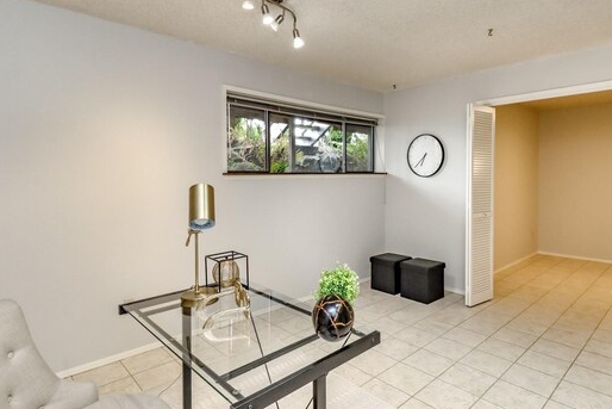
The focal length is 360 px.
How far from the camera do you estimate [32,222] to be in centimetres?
251

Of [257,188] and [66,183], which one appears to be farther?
[257,188]

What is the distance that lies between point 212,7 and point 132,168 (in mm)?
1320

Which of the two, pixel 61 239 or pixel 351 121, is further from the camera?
pixel 351 121

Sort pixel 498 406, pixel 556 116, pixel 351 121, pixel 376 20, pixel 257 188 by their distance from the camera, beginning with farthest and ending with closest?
pixel 556 116 > pixel 351 121 > pixel 257 188 > pixel 376 20 > pixel 498 406

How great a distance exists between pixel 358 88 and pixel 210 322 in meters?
3.52

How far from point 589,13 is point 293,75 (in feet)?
8.45

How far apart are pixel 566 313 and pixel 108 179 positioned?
4.34 metres

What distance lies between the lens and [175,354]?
163 centimetres

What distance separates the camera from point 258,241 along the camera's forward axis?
3.62 metres

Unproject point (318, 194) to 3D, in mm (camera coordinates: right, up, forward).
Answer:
(154, 114, 4138)

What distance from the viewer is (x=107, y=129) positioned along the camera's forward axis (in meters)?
2.75

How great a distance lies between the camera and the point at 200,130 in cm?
319

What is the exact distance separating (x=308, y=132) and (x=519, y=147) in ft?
11.7

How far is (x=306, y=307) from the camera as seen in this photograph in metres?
2.12

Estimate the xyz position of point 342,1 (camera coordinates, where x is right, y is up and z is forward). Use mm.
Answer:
(241, 1318, 2309)

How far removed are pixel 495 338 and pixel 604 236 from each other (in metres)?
3.97

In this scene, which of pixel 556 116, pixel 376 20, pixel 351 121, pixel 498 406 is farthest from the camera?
pixel 556 116

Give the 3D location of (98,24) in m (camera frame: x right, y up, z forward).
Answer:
(-1.47, 1.29, 2.66)

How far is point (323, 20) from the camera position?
2615 millimetres

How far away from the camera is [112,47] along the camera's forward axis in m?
2.73

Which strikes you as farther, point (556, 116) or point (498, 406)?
point (556, 116)

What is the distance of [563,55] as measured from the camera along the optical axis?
319cm
